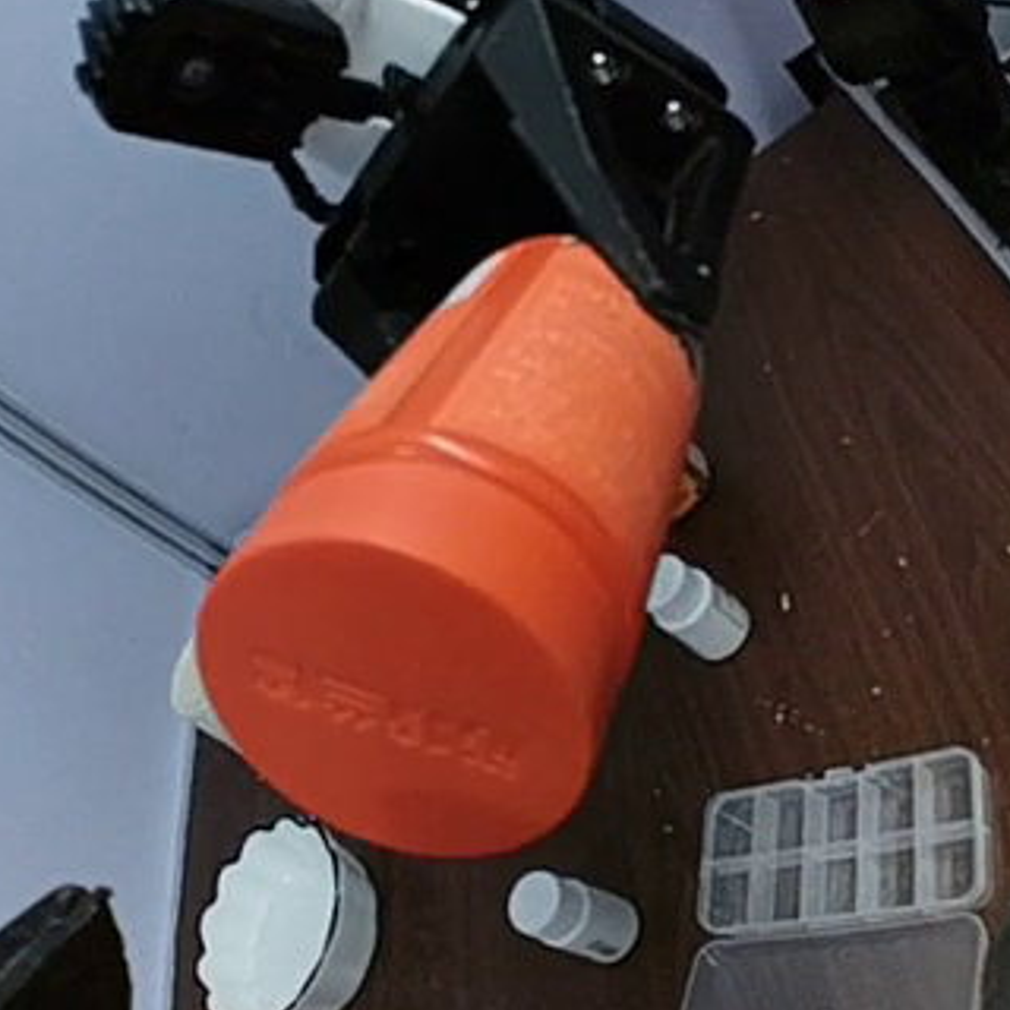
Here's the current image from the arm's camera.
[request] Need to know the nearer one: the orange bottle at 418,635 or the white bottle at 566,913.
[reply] The orange bottle
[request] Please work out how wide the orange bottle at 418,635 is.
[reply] About 0.046 meters
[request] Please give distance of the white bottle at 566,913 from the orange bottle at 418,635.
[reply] About 0.363 meters
